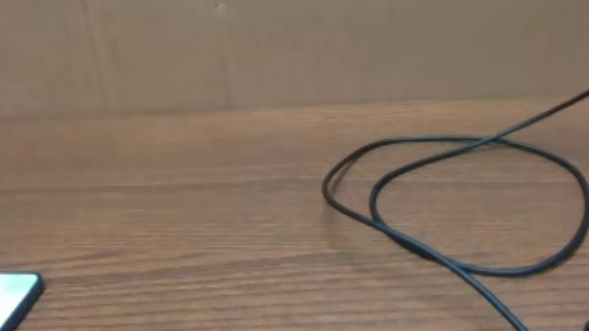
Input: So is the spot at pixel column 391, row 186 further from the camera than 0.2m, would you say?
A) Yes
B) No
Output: A
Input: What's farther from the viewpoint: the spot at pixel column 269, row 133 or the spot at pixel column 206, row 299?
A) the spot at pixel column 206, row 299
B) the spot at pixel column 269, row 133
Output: B
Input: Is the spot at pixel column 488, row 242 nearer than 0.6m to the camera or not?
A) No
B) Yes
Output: B
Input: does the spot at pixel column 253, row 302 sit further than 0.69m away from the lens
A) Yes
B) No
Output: B
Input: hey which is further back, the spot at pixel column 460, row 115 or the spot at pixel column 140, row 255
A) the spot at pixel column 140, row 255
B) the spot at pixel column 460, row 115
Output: B
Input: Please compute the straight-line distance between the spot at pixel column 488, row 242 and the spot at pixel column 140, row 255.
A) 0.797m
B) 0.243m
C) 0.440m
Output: B
